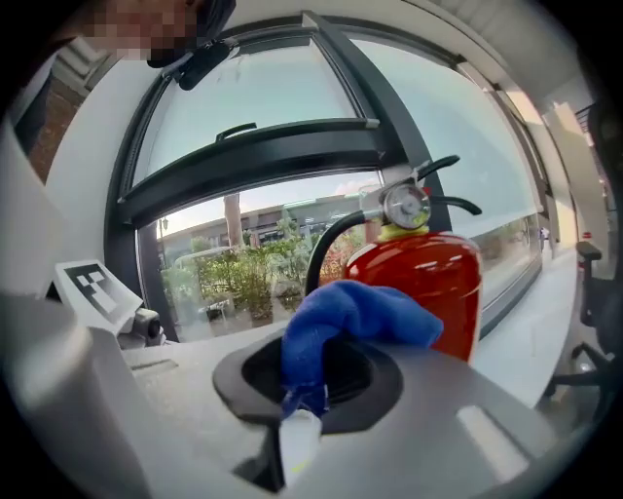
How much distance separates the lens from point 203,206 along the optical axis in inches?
15.09

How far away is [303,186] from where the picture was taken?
1.257ft

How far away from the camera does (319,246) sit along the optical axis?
134 millimetres

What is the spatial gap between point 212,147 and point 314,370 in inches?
17.37

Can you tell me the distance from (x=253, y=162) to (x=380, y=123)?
0.319 m

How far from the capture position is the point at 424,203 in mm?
99

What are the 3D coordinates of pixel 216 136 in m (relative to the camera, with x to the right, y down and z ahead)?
(-0.275, -0.324, 0.312)

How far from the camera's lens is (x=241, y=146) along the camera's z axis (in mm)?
280

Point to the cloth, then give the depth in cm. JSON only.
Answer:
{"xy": [350, 318], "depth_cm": 7.9}

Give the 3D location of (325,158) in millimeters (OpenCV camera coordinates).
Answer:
(29, -211, 304)

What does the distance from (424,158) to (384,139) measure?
10.6 cm

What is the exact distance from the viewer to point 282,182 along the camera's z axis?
372 millimetres

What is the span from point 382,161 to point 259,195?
1.140 feet

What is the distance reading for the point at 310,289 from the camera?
0.445 feet

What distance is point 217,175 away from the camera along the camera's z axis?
0.281 meters

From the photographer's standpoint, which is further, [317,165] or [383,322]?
[317,165]

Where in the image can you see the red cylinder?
(428, 273)

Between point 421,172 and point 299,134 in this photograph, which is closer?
point 421,172

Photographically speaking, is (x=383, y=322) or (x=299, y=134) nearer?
(x=383, y=322)
